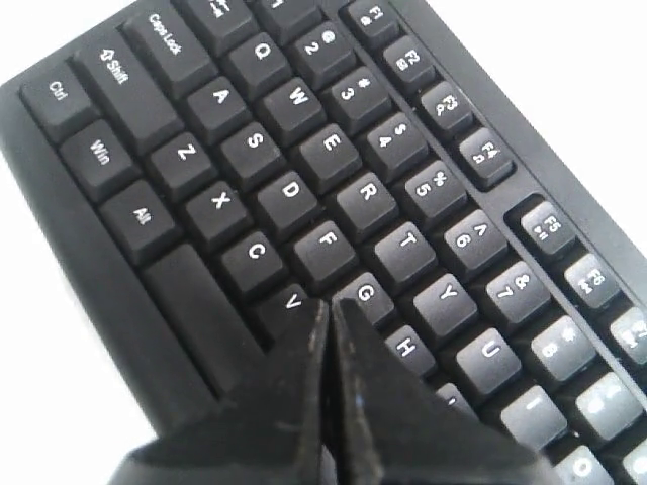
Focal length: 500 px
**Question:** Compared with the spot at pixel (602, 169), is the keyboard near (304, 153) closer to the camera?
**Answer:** Yes

